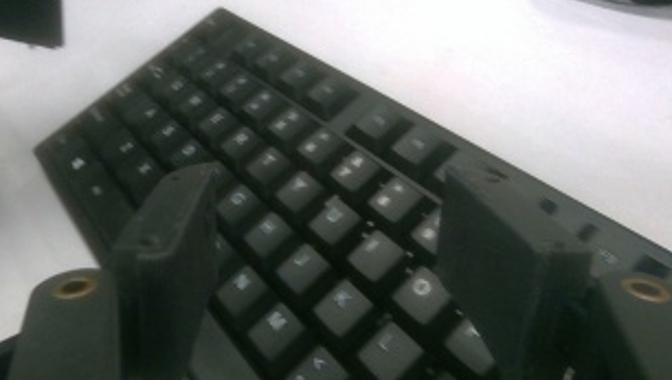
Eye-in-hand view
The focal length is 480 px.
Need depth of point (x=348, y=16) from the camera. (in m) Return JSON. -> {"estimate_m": 0.264}
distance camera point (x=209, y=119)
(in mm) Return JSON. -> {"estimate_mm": 204}
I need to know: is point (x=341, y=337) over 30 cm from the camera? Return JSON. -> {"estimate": false}
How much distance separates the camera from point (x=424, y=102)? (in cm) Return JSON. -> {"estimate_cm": 21.5}
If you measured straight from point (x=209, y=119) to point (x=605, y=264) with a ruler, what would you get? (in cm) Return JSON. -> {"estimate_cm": 15.2}
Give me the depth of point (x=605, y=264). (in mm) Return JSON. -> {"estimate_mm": 138}
